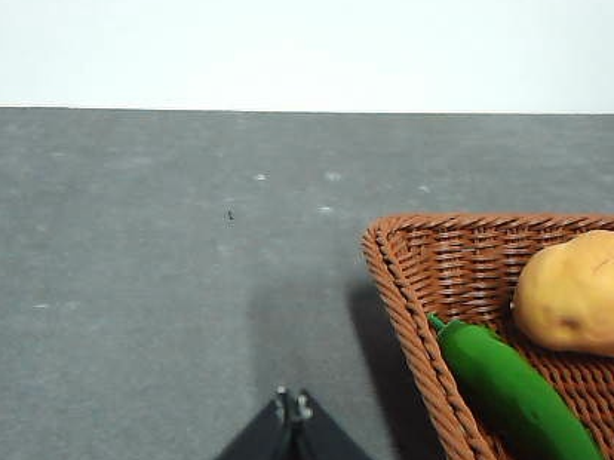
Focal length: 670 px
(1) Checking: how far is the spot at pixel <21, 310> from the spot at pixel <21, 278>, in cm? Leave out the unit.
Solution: 3.9
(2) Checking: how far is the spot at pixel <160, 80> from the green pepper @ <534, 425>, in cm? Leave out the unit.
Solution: 59.1
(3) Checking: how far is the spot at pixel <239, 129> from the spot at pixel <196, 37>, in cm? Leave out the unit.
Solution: 11.3
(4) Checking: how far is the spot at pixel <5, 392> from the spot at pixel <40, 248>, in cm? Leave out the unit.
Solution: 15.1
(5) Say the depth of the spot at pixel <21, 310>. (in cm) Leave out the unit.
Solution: 38.5
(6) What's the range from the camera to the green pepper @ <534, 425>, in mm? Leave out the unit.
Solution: 271
